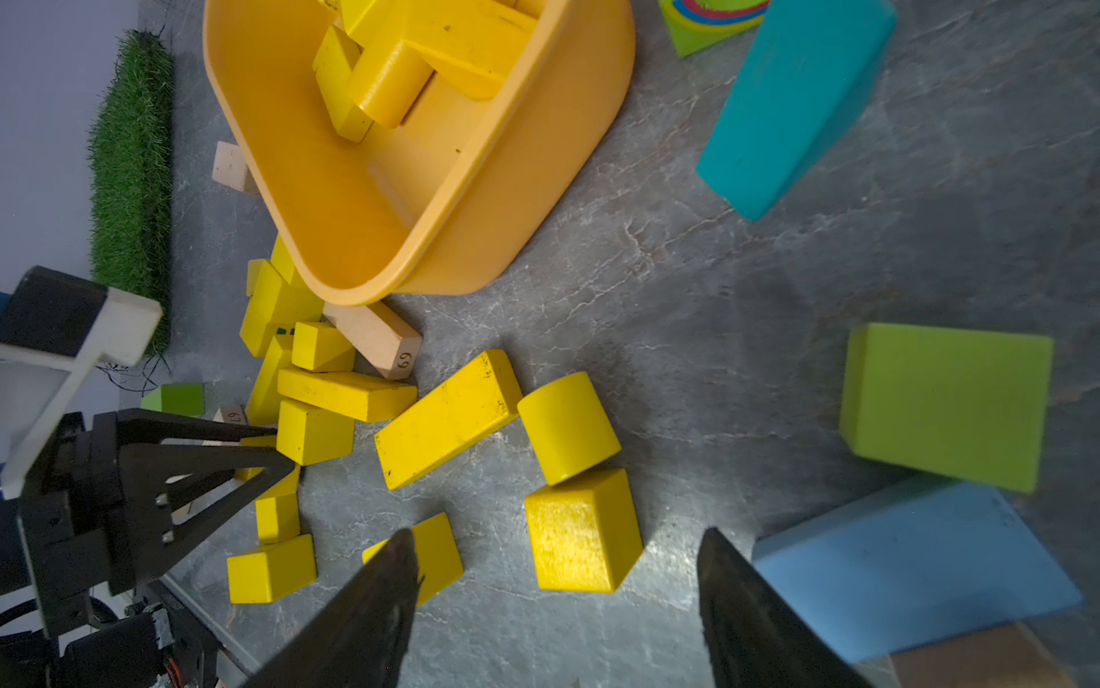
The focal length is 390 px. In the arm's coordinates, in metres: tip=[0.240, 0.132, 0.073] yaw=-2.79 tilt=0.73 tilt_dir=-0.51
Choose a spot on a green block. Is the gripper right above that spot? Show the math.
Green block: pixel (947, 405)
Going straight down, the gripper lands at: (617, 502)
Error right in the image ≈ 0.080 m
Error up in the image ≈ 0.036 m
Image right, in the arm's axes = (cos(yaw), sin(yaw)) = (cos(-2.79), sin(-2.79)) = (-0.939, -0.344)
Image up, in the arm's axes = (-sin(yaw), cos(yaw)) = (0.344, -0.939)
Move = error right * image right + error up * image up = 0.080 * (-0.939, -0.344) + 0.036 * (0.344, -0.939) = (-0.063, -0.061) m
New position = tip + move = (0.240, 0.132) + (-0.063, -0.061) = (0.177, 0.071) m
Length of the move = sqrt((-0.063)^2 + (-0.061)^2) = 0.088 m
Lined up (within 0.02 m)? 0.088 >= 0.02, so no
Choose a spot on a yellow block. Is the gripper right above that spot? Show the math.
Yellow block: pixel (582, 529)
Going straight down, the gripper lands at: (617, 502)
Error right in the image ≈ -0.009 m
Error up in the image ≈ -0.006 m
Image right, in the arm's axes = (cos(yaw), sin(yaw)) = (cos(-2.79), sin(-2.79)) = (-0.939, -0.344)
Image up, in the arm's axes = (-sin(yaw), cos(yaw)) = (0.344, -0.939)
Move = error right * image right + error up * image up = -0.009 * (-0.939, -0.344) + (-0.006) * (0.344, -0.939) = (0.006, 0.009) m
New position = tip + move = (0.240, 0.132) + (0.006, 0.009) = (0.246, 0.141) m
Length of the move = sqrt(0.006^2 + 0.009^2) = 0.011 m
Lined up (within 0.02 m)? 0.011 < 0.02, so yes
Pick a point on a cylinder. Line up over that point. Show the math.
Cylinder: pixel (569, 425)
Going straight down, the gripper lands at: (617, 502)
Error right in the image ≈ -0.016 m
Error up in the image ≈ 0.024 m
Image right, in the arm's axes = (cos(yaw), sin(yaw)) = (cos(-2.79), sin(-2.79)) = (-0.939, -0.344)
Image up, in the arm's axes = (-sin(yaw), cos(yaw)) = (0.344, -0.939)
Move = error right * image right + error up * image up = -0.016 * (-0.939, -0.344) + 0.024 * (0.344, -0.939) = (0.023, -0.017) m
New position = tip + move = (0.240, 0.132) + (0.023, -0.017) = (0.263, 0.115) m
Length of the move = sqrt(0.023^2 + (-0.017)^2) = 0.029 m
Lined up before moving (within 0.02 m)? 0.029 >= 0.02, so no
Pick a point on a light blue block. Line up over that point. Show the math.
Light blue block: pixel (911, 571)
Going straight down, the gripper lands at: (617, 502)
Error right in the image ≈ 0.076 m
Error up in the image ≈ -0.004 m
Image right, in the arm's axes = (cos(yaw), sin(yaw)) = (cos(-2.79), sin(-2.79)) = (-0.939, -0.344)
Image up, in the arm's axes = (-sin(yaw), cos(yaw)) = (0.344, -0.939)
Move = error right * image right + error up * image up = 0.076 * (-0.939, -0.344) + (-0.004) * (0.344, -0.939) = (-0.073, -0.022) m
New position = tip + move = (0.240, 0.132) + (-0.073, -0.022) = (0.167, 0.110) m
Length of the move = sqrt((-0.073)^2 + (-0.022)^2) = 0.076 m
Lined up before moving (within 0.02 m)? 0.076 >= 0.02, so no
